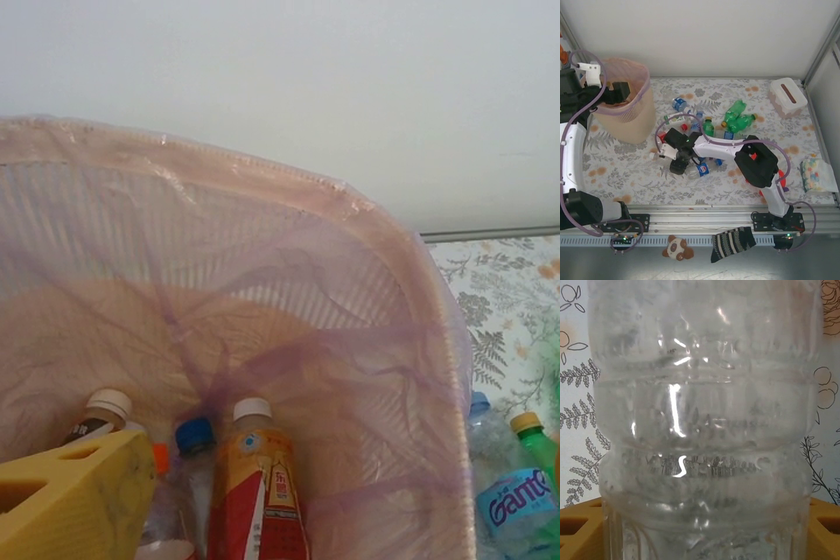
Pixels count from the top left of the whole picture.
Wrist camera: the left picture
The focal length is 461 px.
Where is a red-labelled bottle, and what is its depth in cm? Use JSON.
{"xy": [257, 490], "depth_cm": 29.9}
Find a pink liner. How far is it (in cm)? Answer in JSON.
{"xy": [327, 327], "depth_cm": 27.7}
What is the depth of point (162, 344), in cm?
33.1
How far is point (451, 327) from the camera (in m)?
0.193
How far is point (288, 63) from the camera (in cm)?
46.8
